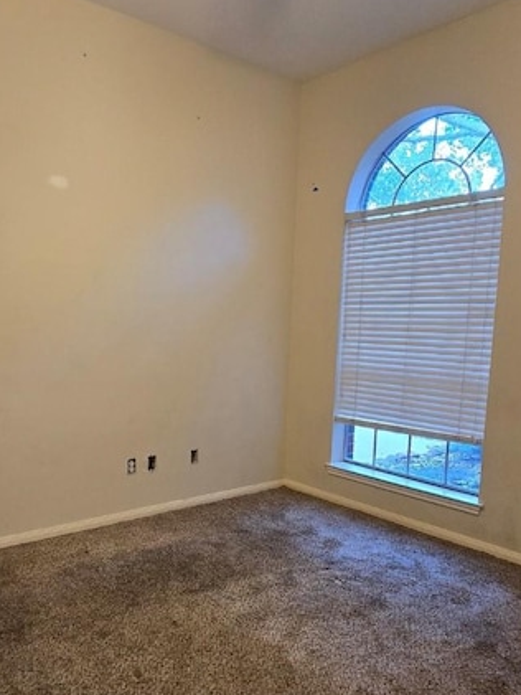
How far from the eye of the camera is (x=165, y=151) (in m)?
3.51

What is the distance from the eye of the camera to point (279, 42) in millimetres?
3619

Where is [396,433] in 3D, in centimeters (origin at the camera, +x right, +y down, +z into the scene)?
(85, 58, 372)

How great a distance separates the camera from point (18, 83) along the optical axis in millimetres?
2881

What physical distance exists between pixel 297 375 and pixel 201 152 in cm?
169

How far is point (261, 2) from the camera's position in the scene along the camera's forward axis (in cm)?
315

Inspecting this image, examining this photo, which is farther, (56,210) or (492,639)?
(56,210)

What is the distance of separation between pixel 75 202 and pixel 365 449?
2.49 metres

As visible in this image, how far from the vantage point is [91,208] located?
3168 mm

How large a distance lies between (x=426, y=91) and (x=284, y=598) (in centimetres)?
292

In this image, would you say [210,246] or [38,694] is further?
[210,246]

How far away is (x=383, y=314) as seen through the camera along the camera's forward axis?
3.77m

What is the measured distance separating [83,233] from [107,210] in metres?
0.21

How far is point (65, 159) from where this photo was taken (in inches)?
120

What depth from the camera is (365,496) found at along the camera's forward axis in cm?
378

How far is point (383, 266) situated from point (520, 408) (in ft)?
4.00

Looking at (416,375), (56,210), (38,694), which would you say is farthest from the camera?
(416,375)

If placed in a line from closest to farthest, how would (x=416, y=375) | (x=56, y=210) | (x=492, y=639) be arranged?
(x=492, y=639), (x=56, y=210), (x=416, y=375)

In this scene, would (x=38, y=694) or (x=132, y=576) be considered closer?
(x=38, y=694)

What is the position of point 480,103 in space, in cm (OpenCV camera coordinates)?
(114, -128, 330)

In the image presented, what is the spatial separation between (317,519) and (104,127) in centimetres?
268

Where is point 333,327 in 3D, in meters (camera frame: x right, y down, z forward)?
(0.48, -0.11, 4.04)

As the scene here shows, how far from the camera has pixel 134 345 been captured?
3.38m
